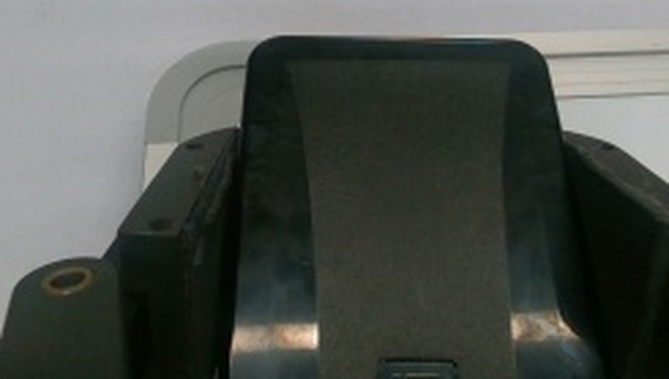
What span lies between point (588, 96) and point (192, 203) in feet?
0.316

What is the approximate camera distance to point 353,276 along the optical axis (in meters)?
0.076

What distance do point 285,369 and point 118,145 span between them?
8.0 cm

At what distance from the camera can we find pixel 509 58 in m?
0.094

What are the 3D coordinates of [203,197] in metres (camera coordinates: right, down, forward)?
(-0.017, 0.001, 0.076)

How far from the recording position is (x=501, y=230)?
8.0 cm

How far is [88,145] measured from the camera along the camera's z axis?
0.131 m

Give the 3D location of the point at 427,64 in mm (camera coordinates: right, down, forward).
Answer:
(14, -20, 92)

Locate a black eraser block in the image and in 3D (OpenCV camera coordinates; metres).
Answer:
[394,137], at (0.009, -0.008, 0.086)

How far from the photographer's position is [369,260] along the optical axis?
0.077m

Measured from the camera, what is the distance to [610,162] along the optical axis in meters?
0.083

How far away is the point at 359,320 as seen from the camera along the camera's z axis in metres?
0.073

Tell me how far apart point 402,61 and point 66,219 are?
7.8 cm

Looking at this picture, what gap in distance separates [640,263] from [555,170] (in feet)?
0.062

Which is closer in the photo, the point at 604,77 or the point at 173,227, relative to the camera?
the point at 173,227

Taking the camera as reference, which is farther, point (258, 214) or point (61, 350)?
point (258, 214)

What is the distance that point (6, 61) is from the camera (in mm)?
140
